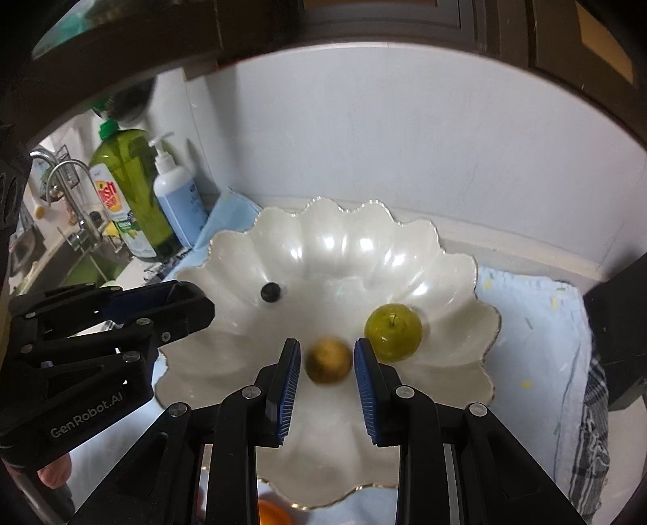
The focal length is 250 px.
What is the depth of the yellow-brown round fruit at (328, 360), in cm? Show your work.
Actual size ≈ 2.2 cm
Edges: (305, 360), (352, 360)
Size in the image = 352 - 305 = 47 px
Depth = focal length * actual size / size in the image = 250 * 2.2 / 47 = 11.7 cm
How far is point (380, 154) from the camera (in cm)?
23.2
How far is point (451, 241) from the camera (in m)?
0.262
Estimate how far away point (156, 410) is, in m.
0.183
